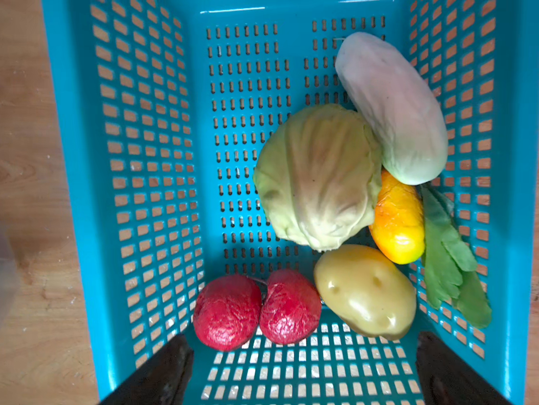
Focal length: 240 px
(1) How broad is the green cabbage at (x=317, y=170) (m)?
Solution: Just about 0.088 meters.
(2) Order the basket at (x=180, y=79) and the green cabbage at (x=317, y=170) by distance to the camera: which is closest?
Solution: The green cabbage, by the look of it.
